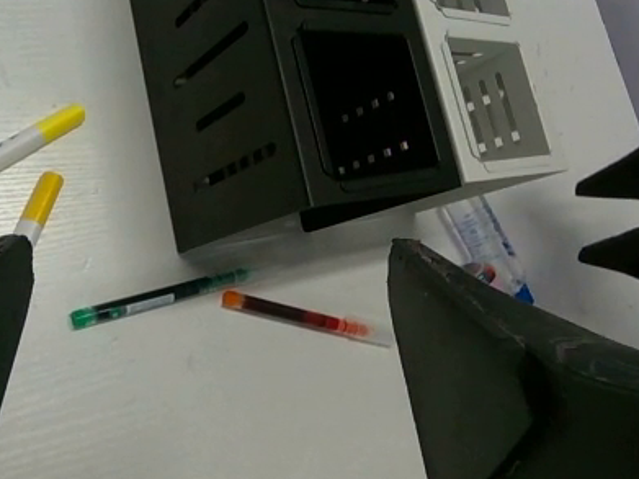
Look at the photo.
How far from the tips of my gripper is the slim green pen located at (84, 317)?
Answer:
Roughly 214 mm.
